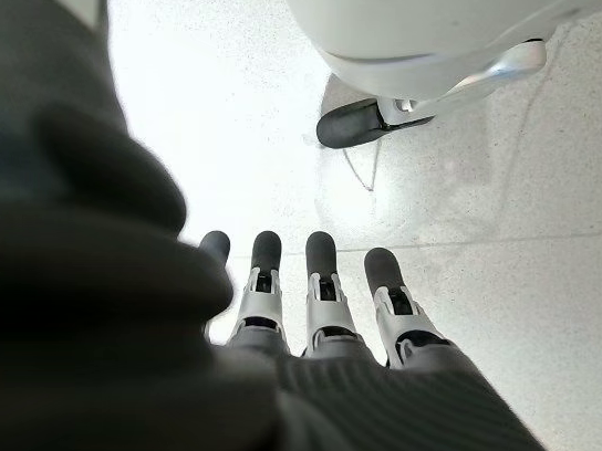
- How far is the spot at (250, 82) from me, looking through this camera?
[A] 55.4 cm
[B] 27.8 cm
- [A]
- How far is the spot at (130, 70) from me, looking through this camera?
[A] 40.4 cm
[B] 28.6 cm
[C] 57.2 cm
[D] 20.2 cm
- [C]
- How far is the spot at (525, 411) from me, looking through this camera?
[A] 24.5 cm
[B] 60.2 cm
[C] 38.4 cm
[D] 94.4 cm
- [B]
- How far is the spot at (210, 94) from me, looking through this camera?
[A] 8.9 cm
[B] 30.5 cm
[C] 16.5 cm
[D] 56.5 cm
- [D]
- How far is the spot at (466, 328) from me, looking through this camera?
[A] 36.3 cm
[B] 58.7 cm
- [B]
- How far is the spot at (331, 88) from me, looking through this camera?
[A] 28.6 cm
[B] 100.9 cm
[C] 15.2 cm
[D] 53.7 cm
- [D]
